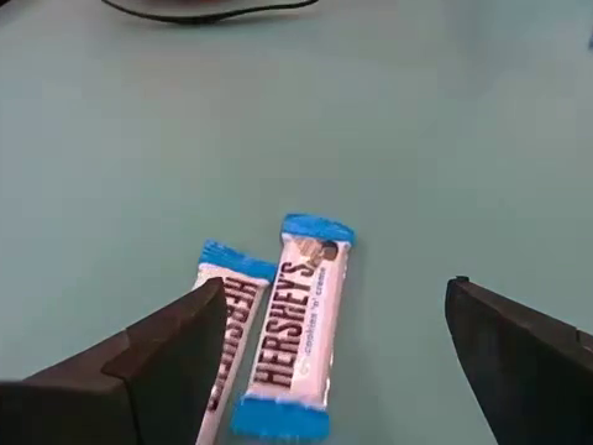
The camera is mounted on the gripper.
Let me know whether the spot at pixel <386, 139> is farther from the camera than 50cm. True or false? false
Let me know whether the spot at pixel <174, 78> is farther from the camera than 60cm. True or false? false
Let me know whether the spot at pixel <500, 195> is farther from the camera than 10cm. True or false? true
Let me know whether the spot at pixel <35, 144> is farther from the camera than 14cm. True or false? true
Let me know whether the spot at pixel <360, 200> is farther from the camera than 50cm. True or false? false
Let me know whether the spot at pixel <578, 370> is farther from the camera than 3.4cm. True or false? true
